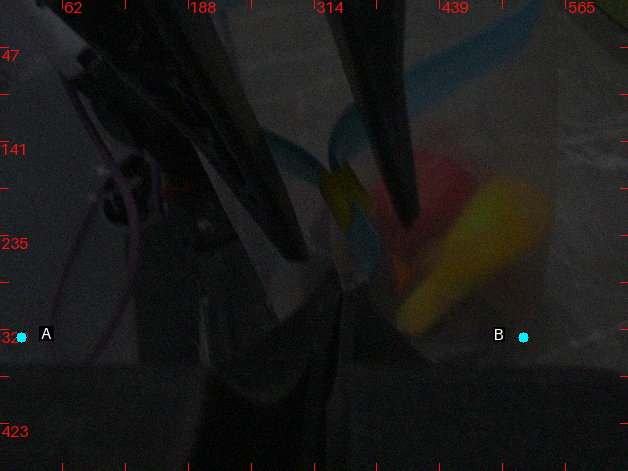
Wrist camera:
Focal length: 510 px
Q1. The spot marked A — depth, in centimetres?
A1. 46

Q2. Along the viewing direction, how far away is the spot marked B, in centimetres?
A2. 30

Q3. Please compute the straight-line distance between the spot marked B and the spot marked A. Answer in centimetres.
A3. 40

